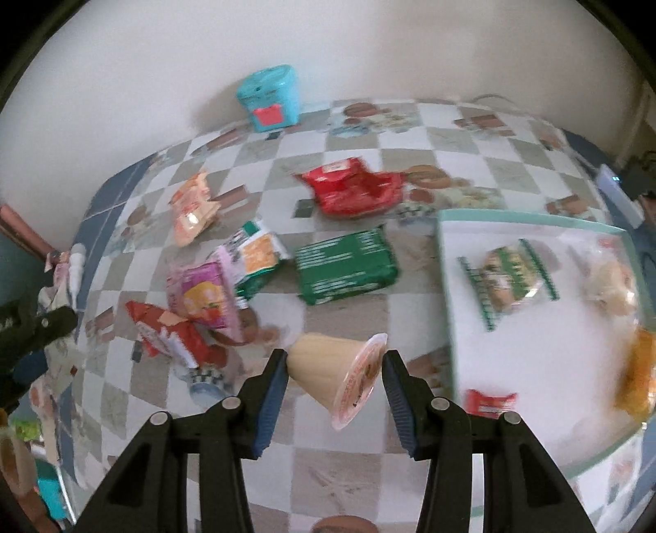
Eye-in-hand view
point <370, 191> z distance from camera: 7.1 inches
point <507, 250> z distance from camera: 6.6 inches
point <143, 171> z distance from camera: 14.9 inches
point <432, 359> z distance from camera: 6.8 inches
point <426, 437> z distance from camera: 2.4 inches
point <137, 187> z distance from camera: 13.9 inches
